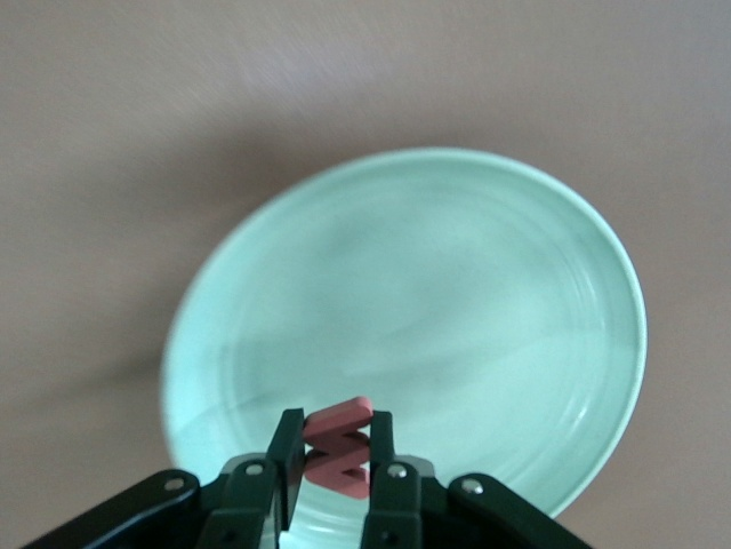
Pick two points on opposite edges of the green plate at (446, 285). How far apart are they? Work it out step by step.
Actual span ≈ 18.4 cm
Opposite edges: (183, 301), (645, 345)
Apparent span = √((645 - 183)² + (345 - 301)²) = 464 px
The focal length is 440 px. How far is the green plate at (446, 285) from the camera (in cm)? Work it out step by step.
Distance = focal length × actual span / apparent span = 440 × 18.4 / 464 = 17.4 cm
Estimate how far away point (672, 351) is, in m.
0.219
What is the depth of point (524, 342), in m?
0.199
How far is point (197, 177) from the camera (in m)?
0.164
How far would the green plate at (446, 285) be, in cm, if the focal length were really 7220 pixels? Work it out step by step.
Distance = focal length × actual span / apparent span = 7220 × 18.4 / 464 = 286.3 cm
